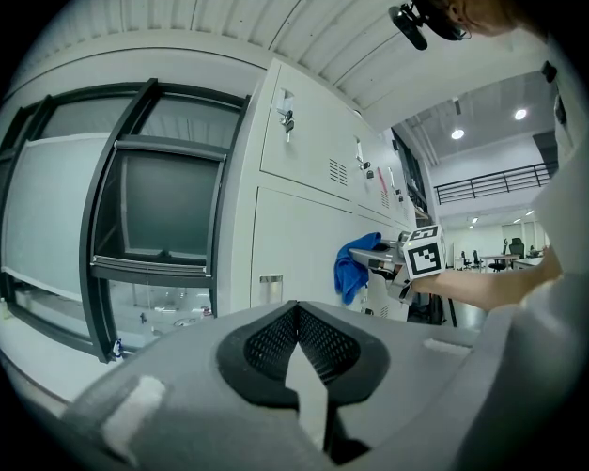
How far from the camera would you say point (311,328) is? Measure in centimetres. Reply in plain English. The depth of point (311,328) is 8.9 centimetres.
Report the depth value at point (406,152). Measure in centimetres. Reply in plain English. The z-distance from the camera to point (406,152) is 389.5 centimetres.
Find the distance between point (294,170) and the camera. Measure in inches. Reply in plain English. From the lens, point (294,170) is about 10.5 inches away.
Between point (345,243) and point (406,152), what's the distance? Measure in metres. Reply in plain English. The estimated distance from point (406,152) to point (345,243) is 6.097 metres.
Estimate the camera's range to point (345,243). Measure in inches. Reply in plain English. Along the camera's viewing axis, point (345,243) is 13.2 inches out.
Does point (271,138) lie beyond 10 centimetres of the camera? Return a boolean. True
